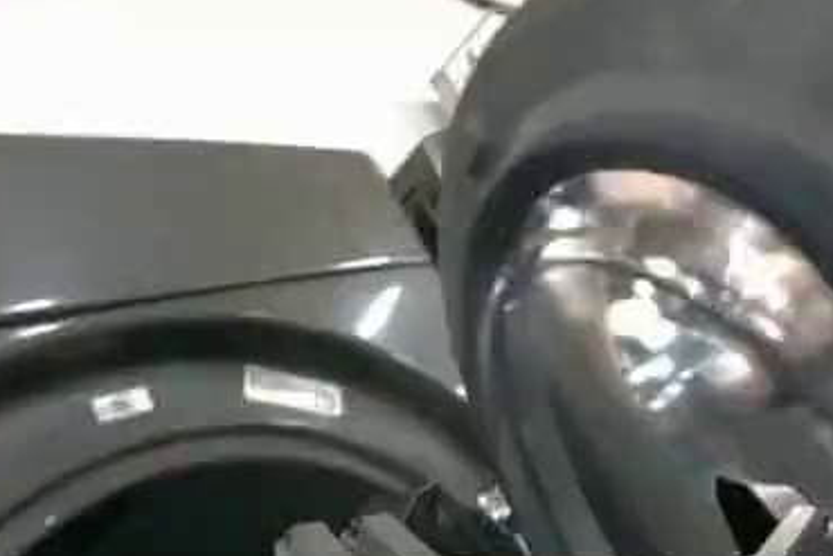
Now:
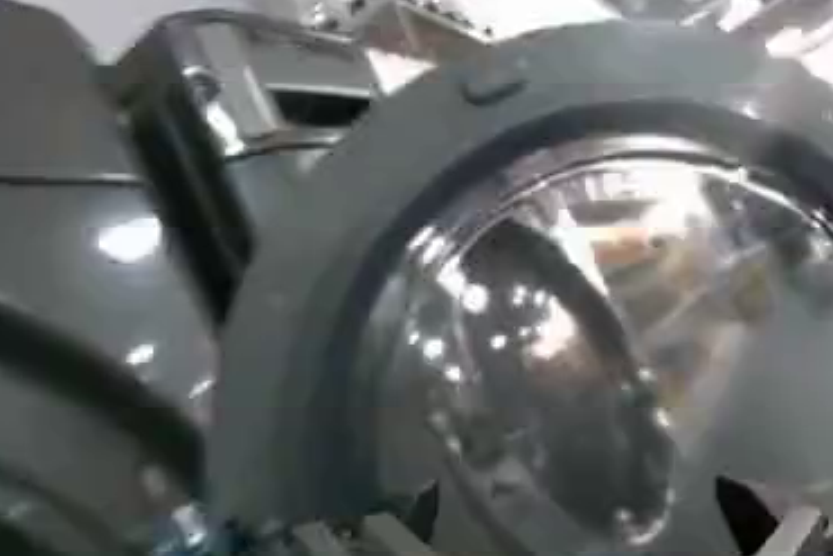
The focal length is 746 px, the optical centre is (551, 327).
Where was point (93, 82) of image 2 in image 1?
[391, 192]
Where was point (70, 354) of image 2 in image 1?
[417, 383]
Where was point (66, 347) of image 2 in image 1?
[414, 378]
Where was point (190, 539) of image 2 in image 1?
[511, 508]
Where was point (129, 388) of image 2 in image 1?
[454, 404]
